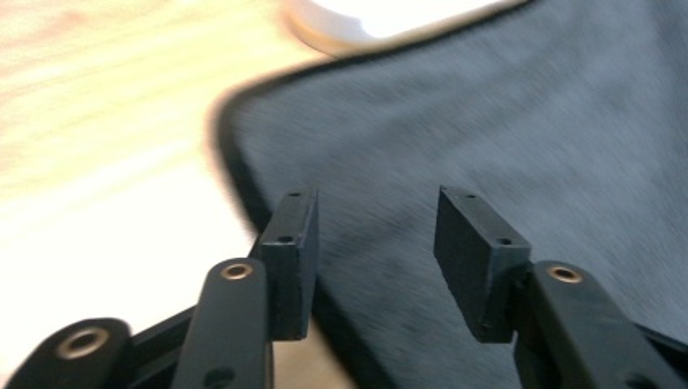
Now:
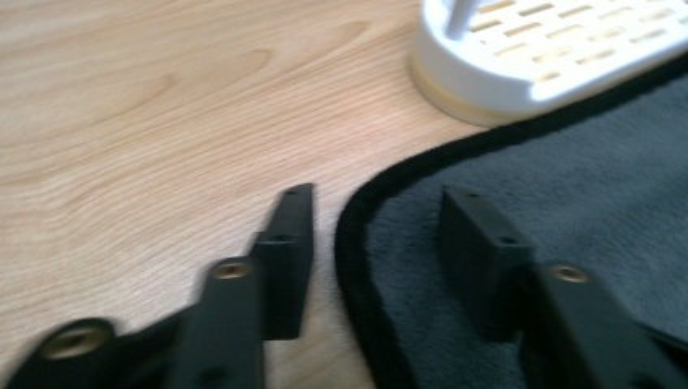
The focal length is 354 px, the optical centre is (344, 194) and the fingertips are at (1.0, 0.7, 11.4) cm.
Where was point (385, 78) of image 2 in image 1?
[265, 21]
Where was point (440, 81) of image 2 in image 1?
[304, 20]
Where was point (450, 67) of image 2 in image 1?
[315, 12]
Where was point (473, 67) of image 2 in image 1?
[330, 11]
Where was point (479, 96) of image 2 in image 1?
[332, 30]
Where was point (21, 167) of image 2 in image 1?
out of view
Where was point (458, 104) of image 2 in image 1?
[319, 38]
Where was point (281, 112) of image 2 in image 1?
[176, 43]
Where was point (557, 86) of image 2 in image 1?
[394, 28]
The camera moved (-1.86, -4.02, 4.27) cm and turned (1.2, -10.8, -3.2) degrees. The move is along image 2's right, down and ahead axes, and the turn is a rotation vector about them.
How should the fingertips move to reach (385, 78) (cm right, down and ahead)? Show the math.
Same point in image 1: (265, 21)
Lens distortion: small
Without the rotation = (265, 21) rotated by (-1.2, 10.8, 3.2) degrees = (343, 31)
Disparity in y = 31 - 78 = -47 px
Pixels from centre = 31 - 194 = -163 px
Depth = (focal length * move down - pixels from centre * move ahead) / disparity = (354 * (-4.02) - (-163) * 4.27) / (-47) = (-1423.08 - (-696.01)) / (-47) = -727.07 / (-47) = 15.5 cm
Right of the camera = (x - centre x) * depth / focal length = (385 - 344) * 15.5 / 354 = 1.8 cm
Down from the camera = (y - centre y) * depth / focal length = (78 - 194) * 15.5 / 354 = -5.1 cm
Offset = (right, down, depth) - fingertips = (1.8, -5.1, 15.5) - (1.0, 0.7, 11.4) = (0.8, -5.8, 4.1) cm
Is that point where the fingertips would close? no
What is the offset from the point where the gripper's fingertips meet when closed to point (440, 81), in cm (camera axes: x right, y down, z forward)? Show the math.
Same point in image 1: (304, 20)
Lens distortion: small
Without the rotation = (304, 20) rotated by (-1.2, 10.8, 3.2) degrees = (380, 29)
Disparity in x = 380 - 440 = -60 px
Pixels from centre = 380 - 344 = 36 px
Depth = (focal length * move right - pixels from centre * move ahead) / disparity = (354 * (-1.86) - 36 * 4.27) / (-60) = (-658.44 - 153.72) / (-60) = -812.16 / (-60) = 13.5 cm
Right of the camera = (x - centre x) * depth / focal length = (440 - 344) * 13.5 / 354 = 3.7 cm
Down from the camera = (y - centre y) * depth / focal length = (81 - 194) * 13.5 / 354 = -4.3 cm
Offset = (right, down, depth) - fingertips = (3.7, -4.3, 13.5) - (1.0, 0.7, 11.4) = (2.7, -5.0, 2.1) cm
Is that point where the fingertips would close? no
